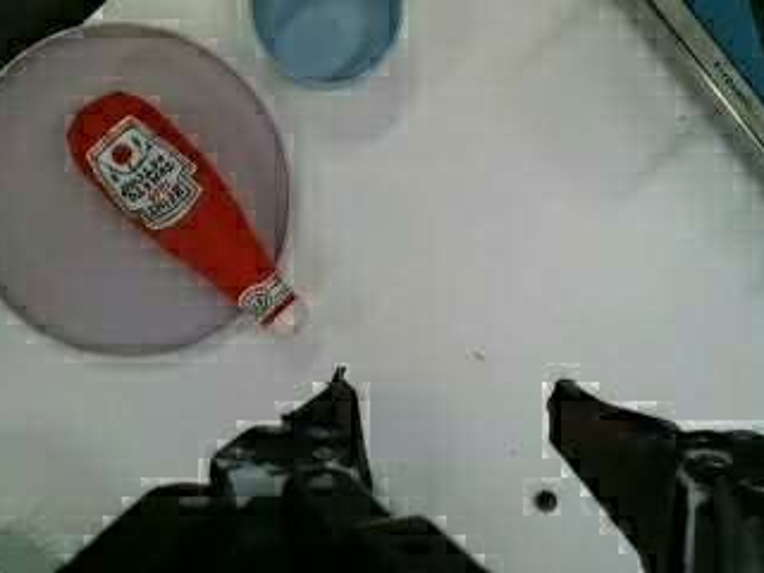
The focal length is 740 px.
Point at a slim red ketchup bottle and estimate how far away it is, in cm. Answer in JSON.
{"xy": [180, 216], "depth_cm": 50.9}
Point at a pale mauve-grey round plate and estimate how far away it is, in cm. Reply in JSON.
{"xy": [22, 251], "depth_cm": 52.4}
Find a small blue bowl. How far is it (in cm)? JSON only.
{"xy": [325, 37], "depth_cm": 54.6}
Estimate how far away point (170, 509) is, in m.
0.10
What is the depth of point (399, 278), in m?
0.56
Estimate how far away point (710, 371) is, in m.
0.57
